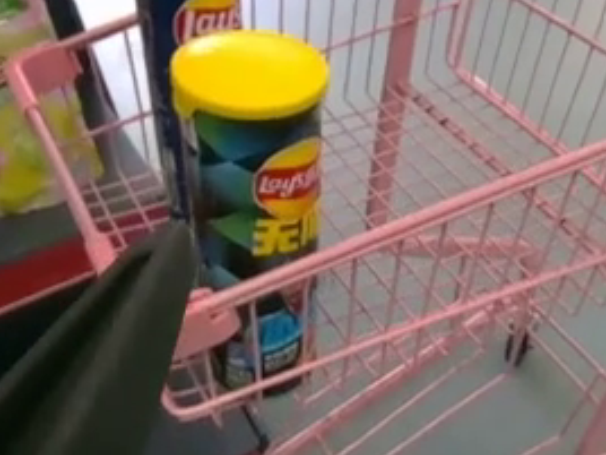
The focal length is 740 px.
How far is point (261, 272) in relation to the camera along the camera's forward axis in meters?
0.372

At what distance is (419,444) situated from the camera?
3.359 ft

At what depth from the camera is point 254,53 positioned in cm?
33.6

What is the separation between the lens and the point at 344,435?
1.024 metres

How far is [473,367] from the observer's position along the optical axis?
1.096 meters

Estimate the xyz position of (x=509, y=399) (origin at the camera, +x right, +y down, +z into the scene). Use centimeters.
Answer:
(30.3, 25.5, 105.3)

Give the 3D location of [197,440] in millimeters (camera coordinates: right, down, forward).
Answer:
(-131, 274, 964)

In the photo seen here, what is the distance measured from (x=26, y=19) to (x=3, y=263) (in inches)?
8.48

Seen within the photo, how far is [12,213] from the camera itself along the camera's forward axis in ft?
2.497

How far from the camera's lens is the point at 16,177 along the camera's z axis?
0.745 m

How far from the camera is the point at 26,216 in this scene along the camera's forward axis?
2.479 ft

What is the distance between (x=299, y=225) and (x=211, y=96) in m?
0.077

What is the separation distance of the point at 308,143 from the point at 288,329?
0.112 metres

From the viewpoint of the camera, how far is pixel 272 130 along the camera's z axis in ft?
1.054

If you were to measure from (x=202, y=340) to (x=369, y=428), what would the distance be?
721mm

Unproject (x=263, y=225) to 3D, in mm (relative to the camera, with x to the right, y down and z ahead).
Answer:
(-17, 0, 354)
